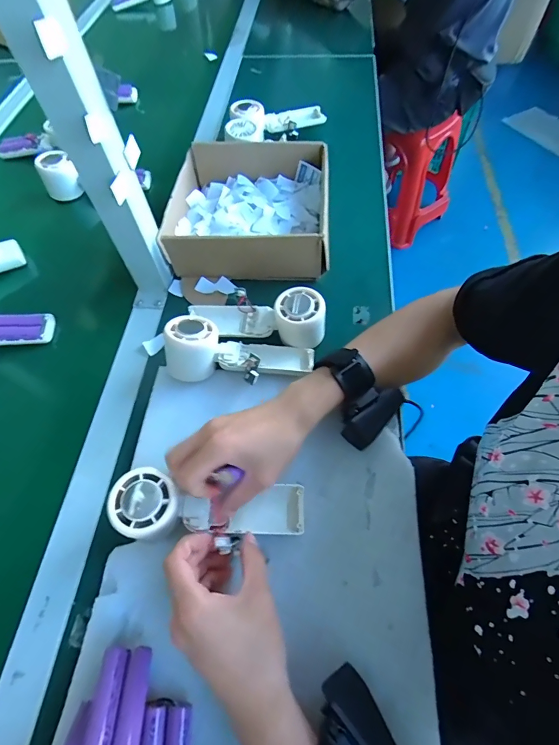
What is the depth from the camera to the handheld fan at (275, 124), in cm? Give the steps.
Edge pixels: (227, 122), (326, 121)
Real size across the view ≈ 17.0 cm
Apparent size = √((326 - 227)² + (122 - 121)²) = 99 px
Focal length ≈ 380 px
Depth = focal length · real size / apparent size = 380 · 17.0 / 99 = 65.3 cm
